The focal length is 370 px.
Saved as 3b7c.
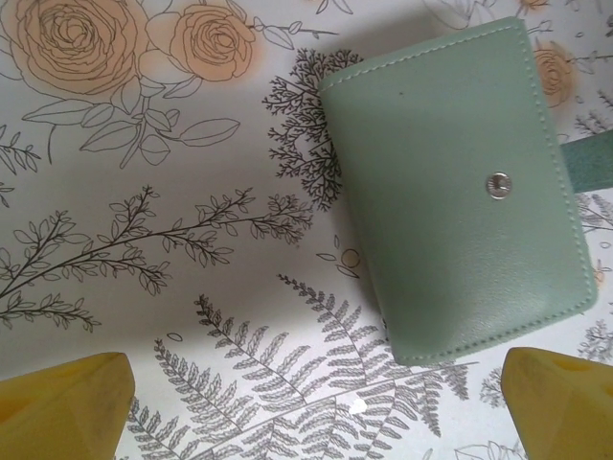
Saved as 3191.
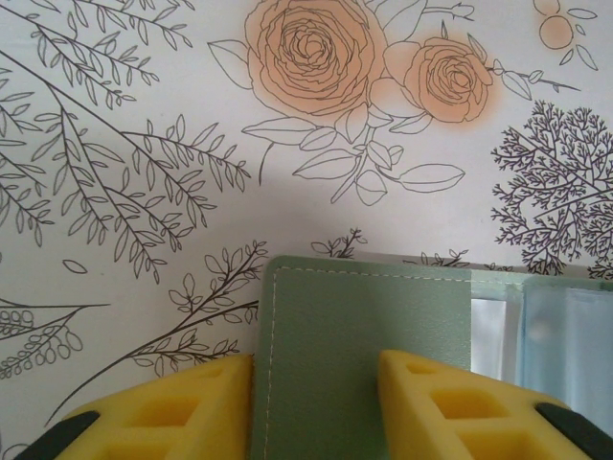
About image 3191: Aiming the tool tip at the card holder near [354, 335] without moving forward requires 10 mm right and 5 mm up.
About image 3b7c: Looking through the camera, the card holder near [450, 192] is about 124 mm away.
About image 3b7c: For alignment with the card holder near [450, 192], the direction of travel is right.
